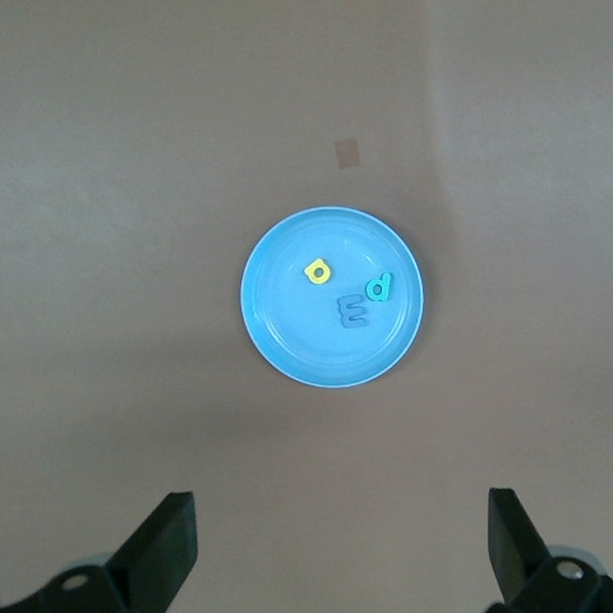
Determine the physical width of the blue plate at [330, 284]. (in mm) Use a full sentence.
The span of the blue plate at [330, 284] from edge to edge is 196 mm.

